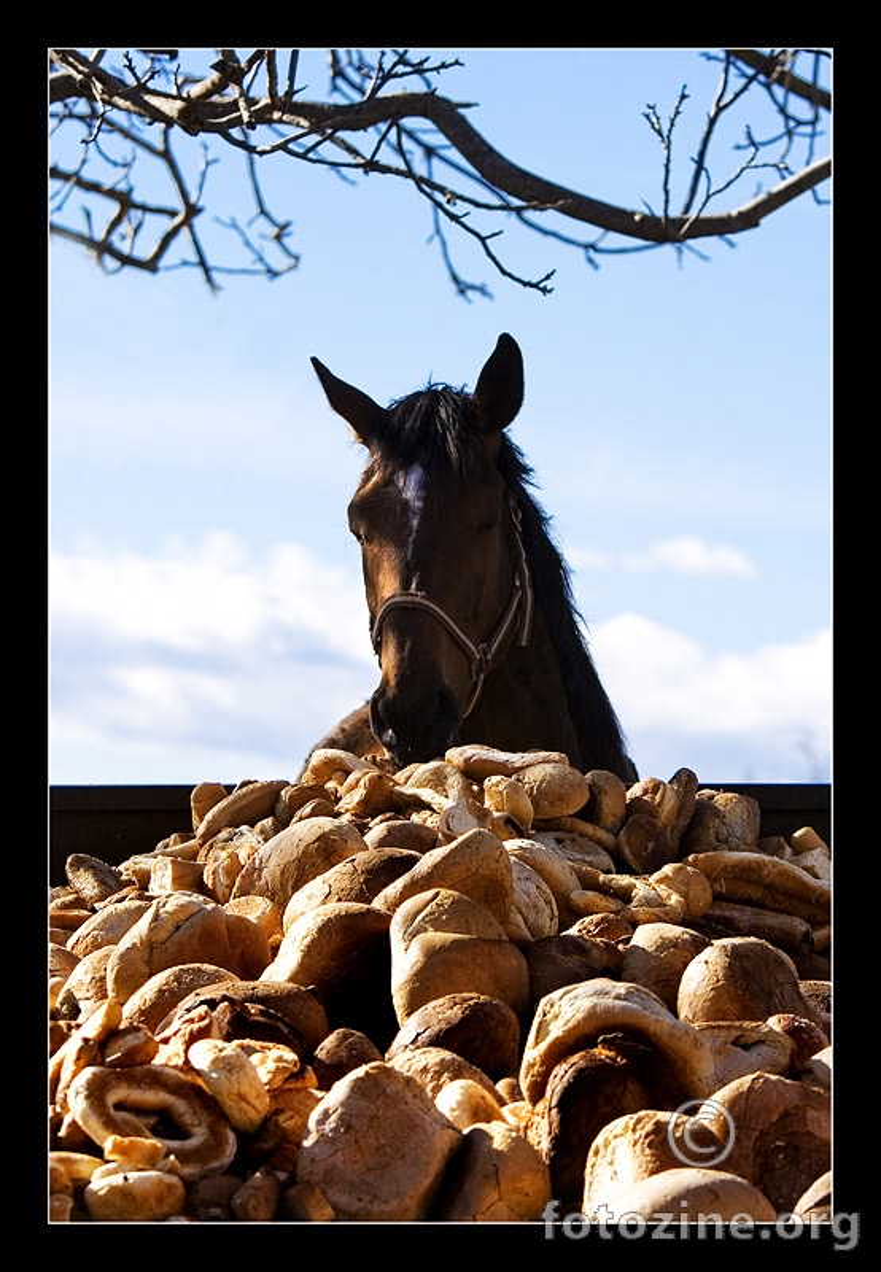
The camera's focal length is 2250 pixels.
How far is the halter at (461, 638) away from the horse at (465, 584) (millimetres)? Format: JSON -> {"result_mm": 90}
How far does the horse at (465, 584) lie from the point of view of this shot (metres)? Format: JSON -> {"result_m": 3.727}
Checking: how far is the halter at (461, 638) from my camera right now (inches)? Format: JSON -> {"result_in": 146.5}
